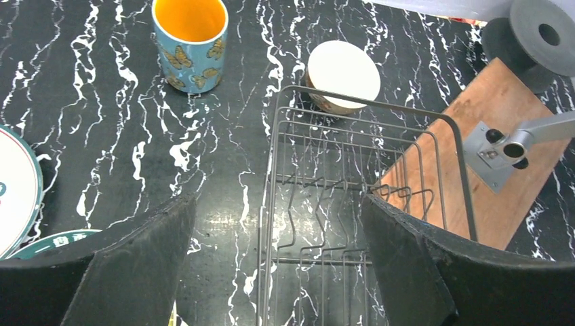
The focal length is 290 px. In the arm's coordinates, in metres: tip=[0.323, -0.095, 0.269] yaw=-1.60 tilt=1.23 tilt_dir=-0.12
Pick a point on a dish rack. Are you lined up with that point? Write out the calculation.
Dish rack: pixel (334, 152)
Spot straight below the gripper: (229, 243)
Gap right in the picture ≈ 0.153 m
Gap up in the picture ≈ 0.142 m
Picture right, in the arm's axes = (cos(yaw), sin(yaw)) = (cos(-1.60), sin(-1.60)) = (-0.029, -1.000)
Picture up, in the arm's axes = (-sin(yaw), cos(yaw)) = (1.000, -0.029)
Move = gap right × picture right + gap up × picture up = 0.153 × (-0.029, -1.000) + 0.142 × (1.000, -0.029) = (0.138, -0.157) m
New position = tip + move = (0.323, -0.095) + (0.138, -0.157) = (0.461, -0.252) m
Distance to move = √(0.138² + (-0.157)²) = 0.209 m
Lined up (within 0.02 m)? 0.209 ≥ 0.02, so no
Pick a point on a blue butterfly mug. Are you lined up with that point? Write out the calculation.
Blue butterfly mug: pixel (190, 20)
Spot straight below the gripper: (229, 243)
Gap right in the picture ≈ -0.076 m
Gap up in the picture ≈ 0.266 m
Picture right, in the arm's axes = (cos(yaw), sin(yaw)) = (cos(-1.60), sin(-1.60)) = (-0.029, -1.000)
Picture up, in the arm's axes = (-sin(yaw), cos(yaw)) = (1.000, -0.029)
Move = gap right × picture right + gap up × picture up = -0.076 × (-0.029, -1.000) + 0.266 × (1.000, -0.029) = (0.268, 0.068) m
New position = tip + move = (0.323, -0.095) + (0.268, 0.068) = (0.591, -0.027) m
Distance to move = √(0.268² + 0.068²) = 0.276 m
Lined up (within 0.02 m)? 0.276 ≥ 0.02, so no
